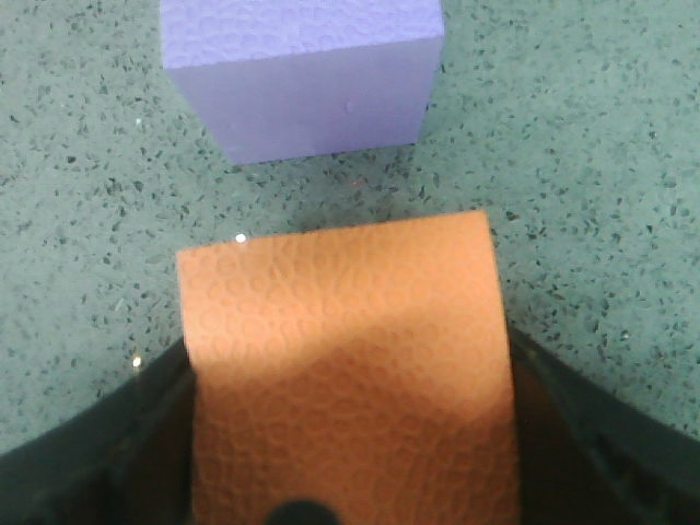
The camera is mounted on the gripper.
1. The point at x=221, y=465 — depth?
Roughly 9.3 centimeters.
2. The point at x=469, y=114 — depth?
Roughly 17.5 centimeters.
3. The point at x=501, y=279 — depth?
Roughly 16.2 centimeters.
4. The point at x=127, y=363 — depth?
Roughly 16.1 centimeters.
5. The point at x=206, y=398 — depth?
Roughly 9.5 centimeters.
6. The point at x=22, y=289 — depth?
Roughly 16.7 centimeters.
